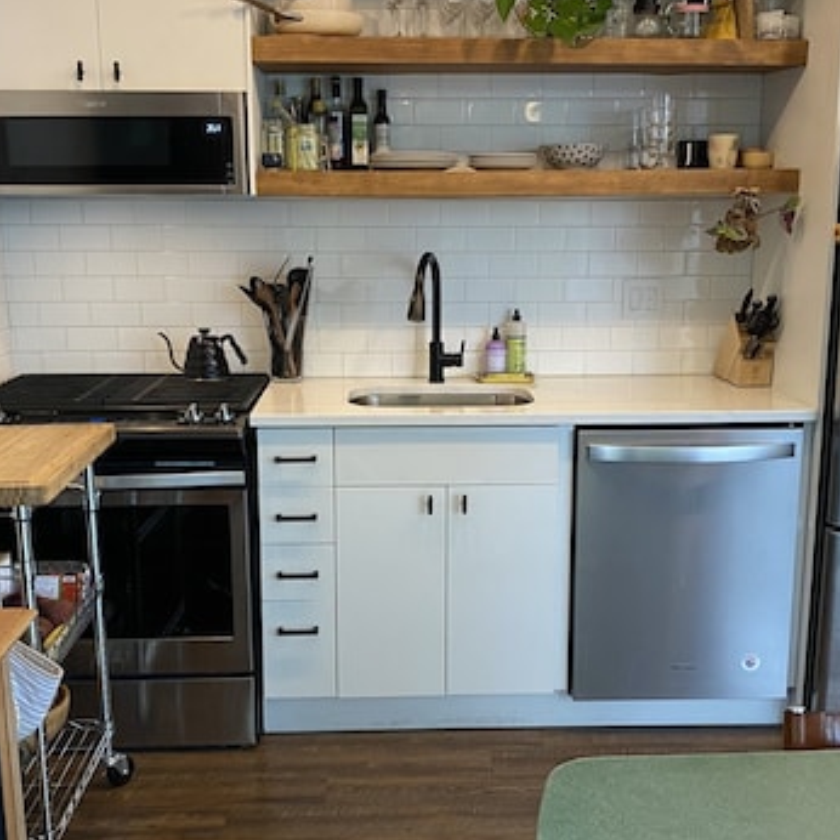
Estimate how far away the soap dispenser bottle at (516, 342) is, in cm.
349.2
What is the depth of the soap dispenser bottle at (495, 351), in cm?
349.2
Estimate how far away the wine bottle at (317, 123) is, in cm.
324.6
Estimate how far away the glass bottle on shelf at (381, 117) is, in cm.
331.7
